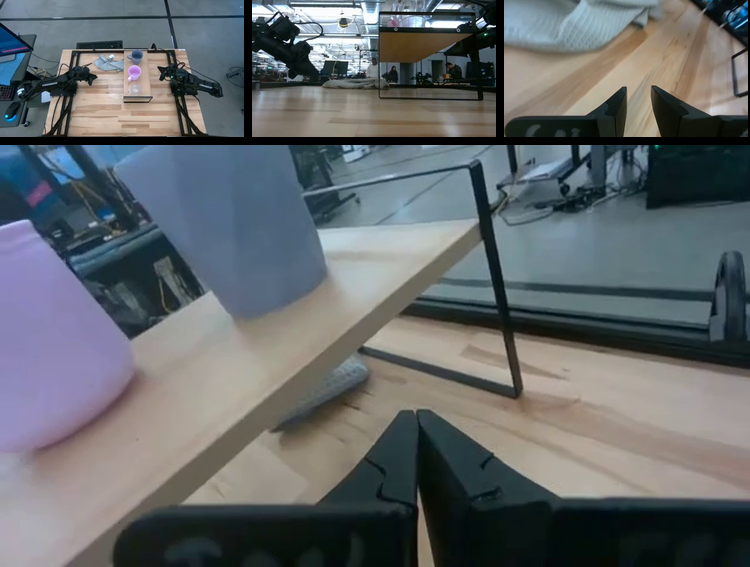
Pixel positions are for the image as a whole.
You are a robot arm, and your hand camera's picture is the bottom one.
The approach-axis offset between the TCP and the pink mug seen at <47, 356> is 7 centimetres.
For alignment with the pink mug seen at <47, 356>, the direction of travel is left.
